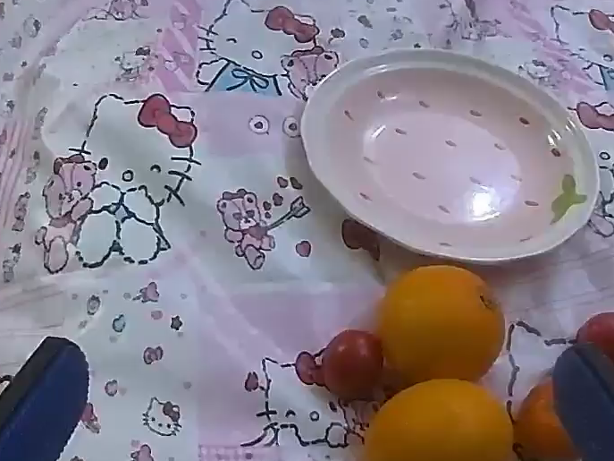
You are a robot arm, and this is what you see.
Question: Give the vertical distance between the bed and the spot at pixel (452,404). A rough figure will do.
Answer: 0.03 metres

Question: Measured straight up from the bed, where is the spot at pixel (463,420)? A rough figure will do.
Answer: 0.03 metres

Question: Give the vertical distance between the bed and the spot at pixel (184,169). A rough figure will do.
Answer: 0.00 metres

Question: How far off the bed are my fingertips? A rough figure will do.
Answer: 0.11 metres

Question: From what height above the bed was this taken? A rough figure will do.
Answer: 0.23 metres

